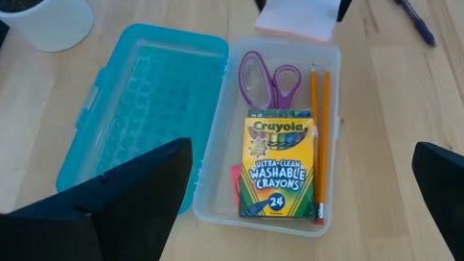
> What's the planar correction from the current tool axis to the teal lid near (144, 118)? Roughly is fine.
165 mm left, 87 mm down
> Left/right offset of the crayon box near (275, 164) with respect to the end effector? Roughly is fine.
10 mm left
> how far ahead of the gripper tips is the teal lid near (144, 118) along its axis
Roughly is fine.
239 mm
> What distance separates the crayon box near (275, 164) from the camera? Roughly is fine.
299 mm
